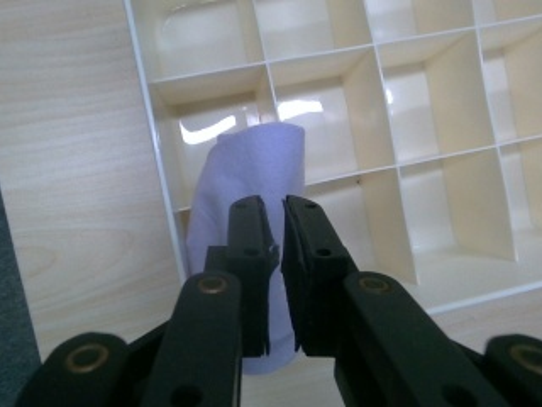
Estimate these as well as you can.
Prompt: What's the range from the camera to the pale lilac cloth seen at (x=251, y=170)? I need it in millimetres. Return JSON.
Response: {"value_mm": 148}

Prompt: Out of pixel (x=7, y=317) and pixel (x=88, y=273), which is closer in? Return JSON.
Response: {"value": "pixel (x=88, y=273)"}

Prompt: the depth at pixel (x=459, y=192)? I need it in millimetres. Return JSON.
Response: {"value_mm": 241}

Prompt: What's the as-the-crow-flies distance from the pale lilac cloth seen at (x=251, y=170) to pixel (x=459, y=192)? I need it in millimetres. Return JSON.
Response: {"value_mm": 157}

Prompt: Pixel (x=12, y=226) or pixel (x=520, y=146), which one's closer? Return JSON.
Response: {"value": "pixel (x=12, y=226)"}

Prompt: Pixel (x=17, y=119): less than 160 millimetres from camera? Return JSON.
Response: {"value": false}

